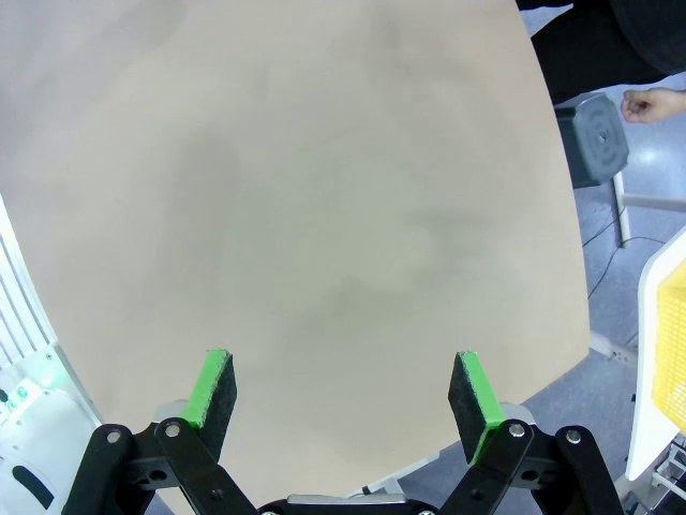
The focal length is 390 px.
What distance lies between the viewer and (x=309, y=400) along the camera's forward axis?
38.1 centimetres

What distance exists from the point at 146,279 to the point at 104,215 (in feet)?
0.232

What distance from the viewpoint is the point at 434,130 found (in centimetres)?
36.2

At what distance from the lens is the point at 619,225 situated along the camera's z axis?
5.120 ft

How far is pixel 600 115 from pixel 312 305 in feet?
3.720

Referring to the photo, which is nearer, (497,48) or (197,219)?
(197,219)

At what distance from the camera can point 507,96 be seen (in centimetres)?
37.5

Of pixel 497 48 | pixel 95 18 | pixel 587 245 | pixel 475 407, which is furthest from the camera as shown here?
pixel 587 245

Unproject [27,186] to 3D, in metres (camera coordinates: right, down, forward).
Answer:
(-0.299, -0.075, 0.272)

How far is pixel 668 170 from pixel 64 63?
101.22 inches

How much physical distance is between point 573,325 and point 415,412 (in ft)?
0.823

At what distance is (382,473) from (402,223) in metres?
0.298

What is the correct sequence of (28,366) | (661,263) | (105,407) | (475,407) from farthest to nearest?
(661,263) → (28,366) → (105,407) → (475,407)

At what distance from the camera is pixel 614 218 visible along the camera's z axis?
5.075ft

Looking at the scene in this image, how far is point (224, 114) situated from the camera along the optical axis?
1.021 ft

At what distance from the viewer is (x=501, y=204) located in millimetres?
396

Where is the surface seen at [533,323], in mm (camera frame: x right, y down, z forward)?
(233, 72, 439)

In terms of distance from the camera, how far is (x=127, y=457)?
7.9 cm

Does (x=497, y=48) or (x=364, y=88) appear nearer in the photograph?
(x=364, y=88)

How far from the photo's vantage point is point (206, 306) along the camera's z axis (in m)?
0.338

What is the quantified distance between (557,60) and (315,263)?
737mm

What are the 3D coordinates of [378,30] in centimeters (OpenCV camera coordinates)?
(3.3, -22.8, 32.9)
